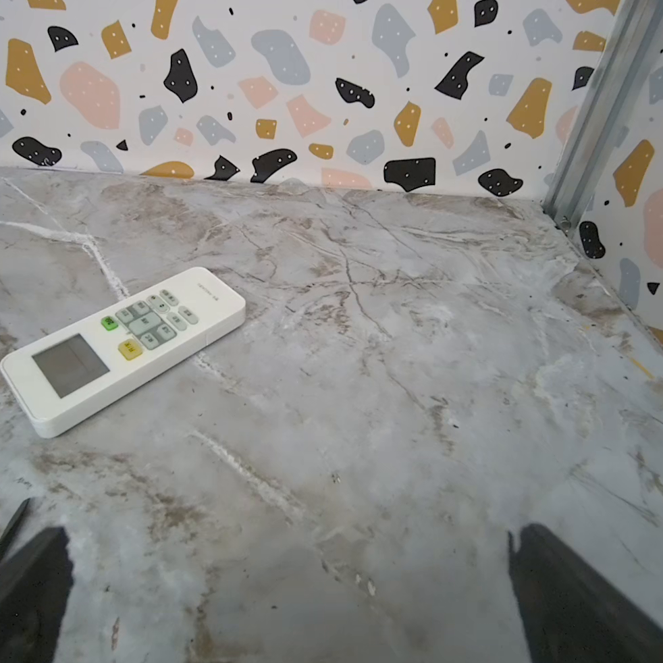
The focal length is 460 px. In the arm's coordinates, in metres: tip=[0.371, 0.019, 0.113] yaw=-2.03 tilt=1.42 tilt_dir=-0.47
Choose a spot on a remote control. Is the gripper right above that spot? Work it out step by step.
Remote control: pixel (122, 352)
Where the gripper would land: below the image
Error right in the image ~ -0.083 m
Error up in the image ~ 0.135 m
Image right, in the arm's axes = (cos(yaw), sin(yaw)) = (cos(-2.03), sin(-2.03)) = (-0.443, -0.896)
Image up, in the arm's axes = (-sin(yaw), cos(yaw)) = (0.896, -0.443)
Move = error right * image right + error up * image up = -0.083 * (-0.443, -0.896) + 0.135 * (0.896, -0.443) = (0.158, 0.015) m
Target = tip + move = (0.371, 0.019) + (0.158, 0.015) = (0.529, 0.034) m
Distance to move = sqrt(0.158**2 + 0.015**2) = 0.159 m
Lined up (within 0.02 m)? 0.159 >= 0.02, so no
